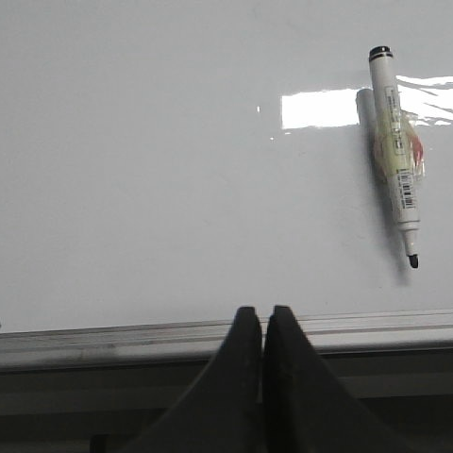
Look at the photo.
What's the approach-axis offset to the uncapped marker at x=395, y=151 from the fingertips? In the pointing direction, the distance still to close between the jaws and the uncapped marker at x=395, y=151 is 6.7 inches.
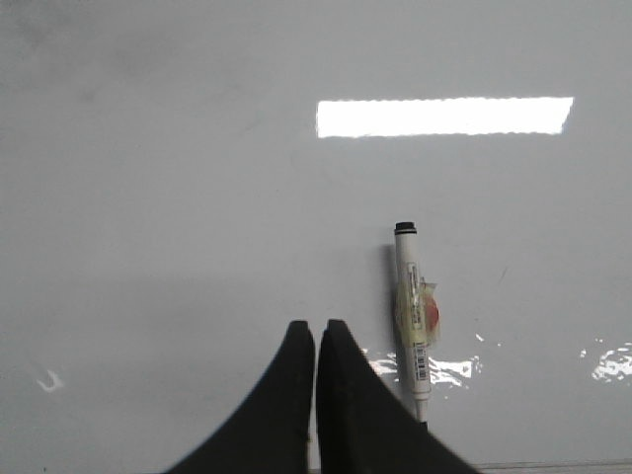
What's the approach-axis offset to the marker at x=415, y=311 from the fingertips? In the pointing direction, the distance still to close between the jaws and the marker at x=415, y=311 is 7.1 inches.
